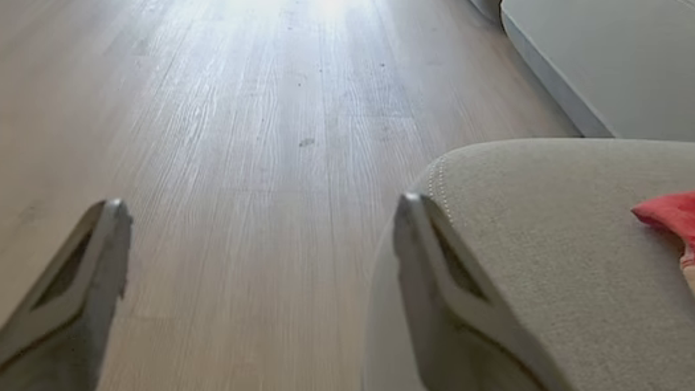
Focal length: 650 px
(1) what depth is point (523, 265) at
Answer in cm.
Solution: It's roughly 38.9 cm from the lens.
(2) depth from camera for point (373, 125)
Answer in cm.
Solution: Estimated at 129.4 cm.
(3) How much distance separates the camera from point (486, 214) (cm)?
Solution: 43.8 cm or so.
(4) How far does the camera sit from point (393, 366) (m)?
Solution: That's 0.472 m.
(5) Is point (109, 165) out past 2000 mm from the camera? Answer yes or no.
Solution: No
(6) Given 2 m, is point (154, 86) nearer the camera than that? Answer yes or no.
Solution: Yes
